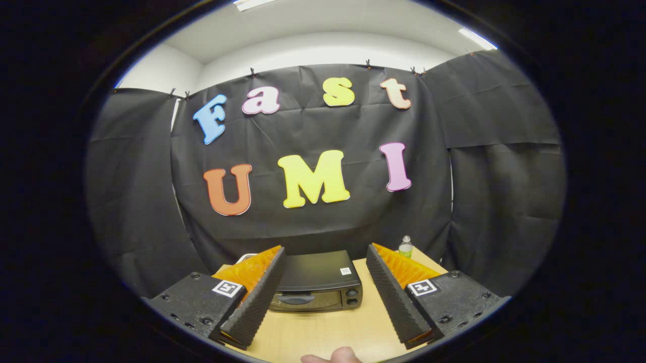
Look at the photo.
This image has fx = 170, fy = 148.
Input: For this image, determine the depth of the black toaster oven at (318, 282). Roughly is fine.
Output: ~0.39 m
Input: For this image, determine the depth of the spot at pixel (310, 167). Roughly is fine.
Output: ~0.87 m
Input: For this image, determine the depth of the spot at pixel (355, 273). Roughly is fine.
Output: ~0.43 m
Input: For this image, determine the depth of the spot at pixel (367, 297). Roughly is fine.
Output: ~0.47 m
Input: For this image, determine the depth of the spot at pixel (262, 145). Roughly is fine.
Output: ~0.84 m
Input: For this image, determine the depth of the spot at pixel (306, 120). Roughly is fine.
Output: ~0.86 m
